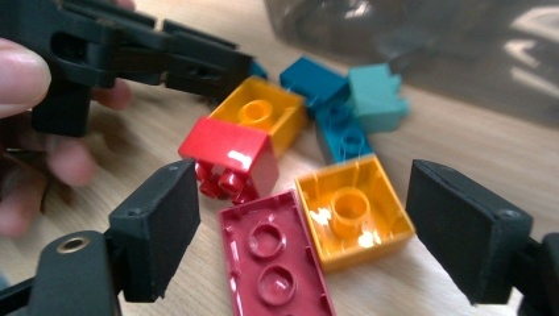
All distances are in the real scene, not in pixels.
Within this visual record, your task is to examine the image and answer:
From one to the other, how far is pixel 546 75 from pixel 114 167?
0.226 m

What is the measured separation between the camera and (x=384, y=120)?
0.132 meters

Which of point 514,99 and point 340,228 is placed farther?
point 514,99

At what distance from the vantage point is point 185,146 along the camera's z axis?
107 millimetres

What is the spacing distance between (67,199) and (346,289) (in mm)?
142

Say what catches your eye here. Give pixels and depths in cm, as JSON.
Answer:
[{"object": "orange brick", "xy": [353, 208], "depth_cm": 10.9}]

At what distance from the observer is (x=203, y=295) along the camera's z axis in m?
0.111

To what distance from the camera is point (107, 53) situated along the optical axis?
0.303ft

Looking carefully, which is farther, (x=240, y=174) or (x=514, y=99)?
(x=514, y=99)

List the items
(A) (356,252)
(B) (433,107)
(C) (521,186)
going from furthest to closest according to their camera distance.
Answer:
(B) (433,107) → (C) (521,186) → (A) (356,252)

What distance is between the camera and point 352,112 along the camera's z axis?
13.1cm

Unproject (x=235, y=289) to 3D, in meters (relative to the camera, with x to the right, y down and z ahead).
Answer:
(-0.015, 0.045, 0.099)

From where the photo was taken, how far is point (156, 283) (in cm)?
6.1

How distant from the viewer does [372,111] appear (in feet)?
0.421

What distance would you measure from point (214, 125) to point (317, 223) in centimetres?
5.6

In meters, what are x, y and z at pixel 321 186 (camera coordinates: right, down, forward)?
(0.016, 0.011, 0.110)

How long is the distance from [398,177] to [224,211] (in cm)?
7.6

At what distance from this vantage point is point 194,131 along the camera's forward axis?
0.113m
